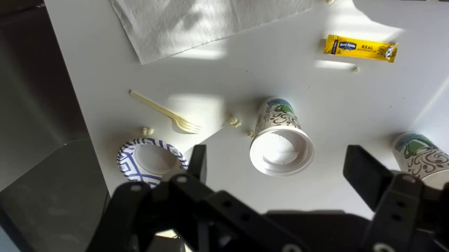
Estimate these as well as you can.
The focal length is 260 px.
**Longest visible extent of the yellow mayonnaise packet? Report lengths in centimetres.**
10.8 centimetres.

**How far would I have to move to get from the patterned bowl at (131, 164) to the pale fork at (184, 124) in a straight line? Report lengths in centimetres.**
17.0 centimetres.

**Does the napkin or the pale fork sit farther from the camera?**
The pale fork.

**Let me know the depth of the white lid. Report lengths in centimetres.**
39.0 centimetres.

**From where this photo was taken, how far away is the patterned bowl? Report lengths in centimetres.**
56.8 centimetres.

